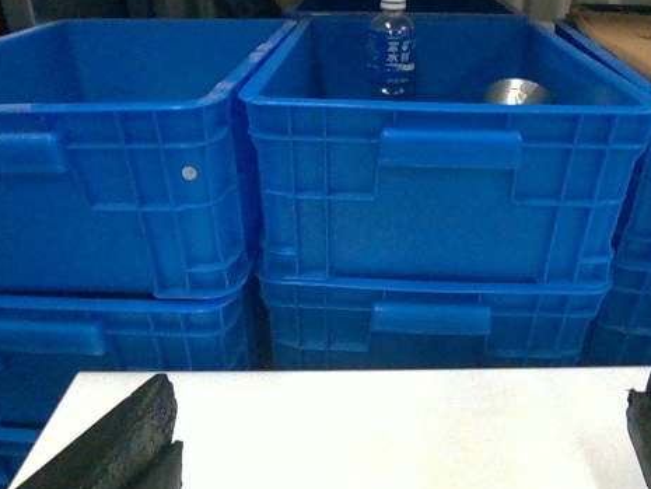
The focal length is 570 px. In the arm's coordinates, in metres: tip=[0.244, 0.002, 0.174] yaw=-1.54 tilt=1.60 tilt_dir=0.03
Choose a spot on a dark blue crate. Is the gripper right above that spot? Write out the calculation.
Dark blue crate: pixel (450, 187)
Going straight down, the gripper lands: below the image
Offset right in the image ≈ 0.065 m
Offset up in the image ≈ 0.339 m
Image right, in the arm's axes = (cos(yaw), sin(yaw)) = (cos(-1.54), sin(-1.54)) = (0.031, -1.000)
Image up, in the arm's axes = (-sin(yaw), cos(yaw)) = (1.000, 0.031)
Move = offset right × image right + offset up × image up = 0.065 × (0.031, -1.000) + 0.339 × (1.000, 0.031) = (0.341, -0.054) m
Goal = tip + move = (0.244, 0.002) + (0.341, -0.054) = (0.585, -0.052) m
Length of the move = √(0.341² + (-0.054)²) = 0.345 m
Lined up (within 0.02 m)? 0.345 ≥ 0.02, so no
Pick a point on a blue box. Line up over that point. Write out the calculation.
Blue box: pixel (79, 154)
Going straight down, the gripper lands: below the image
Offset right in the image ≈ -0.206 m
Offset up in the image ≈ 0.314 m
Image right, in the arm's axes = (cos(yaw), sin(yaw)) = (cos(-1.54), sin(-1.54)) = (0.031, -1.000)
Image up, in the arm's axes = (-sin(yaw), cos(yaw)) = (1.000, 0.031)
Move = offset right × image right + offset up × image up = -0.206 × (0.031, -1.000) + 0.314 × (1.000, 0.031) = (0.308, 0.216) m
Goal = tip + move = (0.244, 0.002) + (0.308, 0.216) = (0.552, 0.218) m
Length of the move = √(0.308² + 0.216²) = 0.376 m
Already lined up (within 0.02 m)? 0.376 ≥ 0.02, so no
